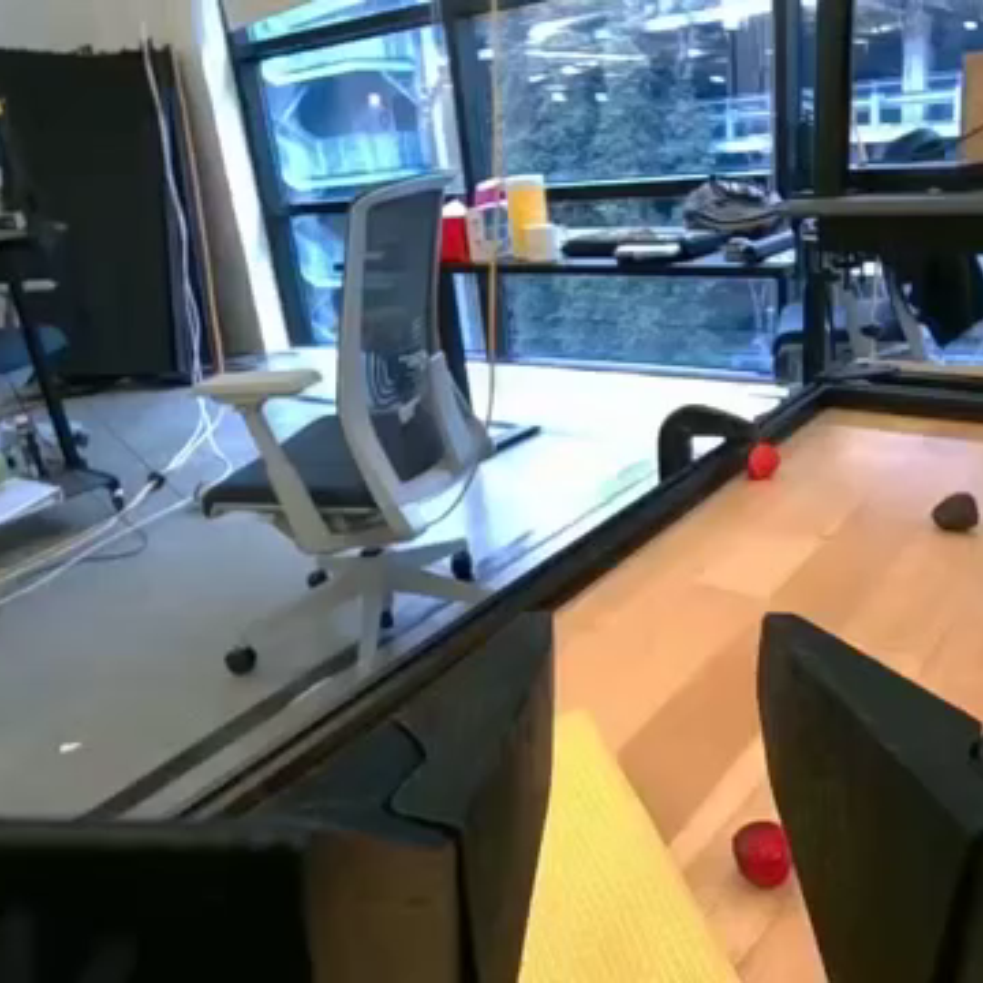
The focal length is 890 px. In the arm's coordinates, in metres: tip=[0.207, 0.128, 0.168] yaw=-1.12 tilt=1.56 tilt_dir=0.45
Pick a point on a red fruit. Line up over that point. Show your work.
Red fruit: at (757, 845)
Spot straight below the gripper: below the image
Offset right in the image ~ 0.040 m
Offset up in the image ~ 0.155 m
Image right, in the arm's axes = (cos(yaw), sin(yaw)) = (cos(-1.12), sin(-1.12)) = (0.436, -0.900)
Image up, in the arm's axes = (-sin(yaw), cos(yaw)) = (0.900, 0.436)
Move = offset right * image right + offset up * image up = 0.040 * (0.436, -0.900) + 0.155 * (0.900, 0.436) = (0.157, 0.032) m
Target = tip + move = (0.207, 0.128) + (0.157, 0.032) = (0.364, 0.160) m
Length of the move = sqrt(0.157**2 + 0.032**2) = 0.160 m
Lined up before the move (within 0.02 m)? 0.160 >= 0.02, so no
